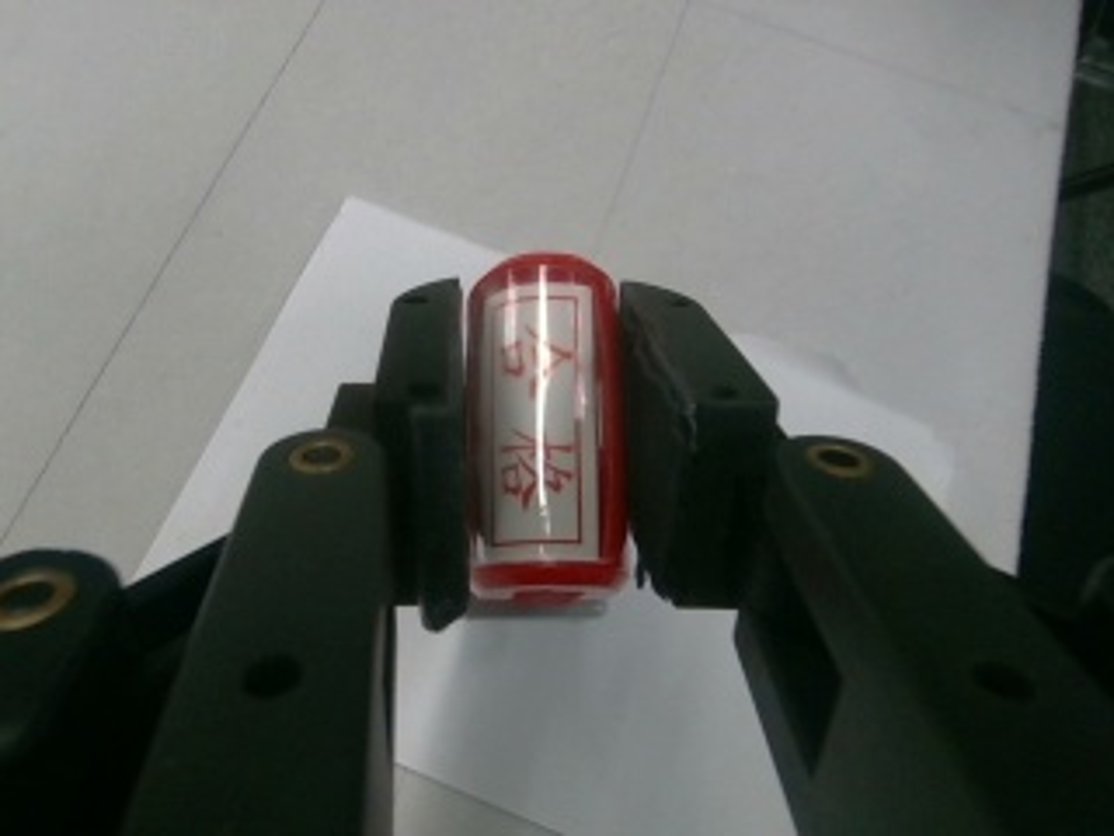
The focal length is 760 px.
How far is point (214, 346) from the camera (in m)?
0.166
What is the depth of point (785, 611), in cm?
7.8
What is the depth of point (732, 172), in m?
0.188
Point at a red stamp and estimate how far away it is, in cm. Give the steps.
Position in the image: (544, 426)
Endpoints: (546, 256), (546, 604)
Size in pixels = 604 - 256 = 348 px
True size ≈ 4.8 cm
Depth = focal length * true size / size in pixels = 760 * 4.8 / 348 = 10.5 cm
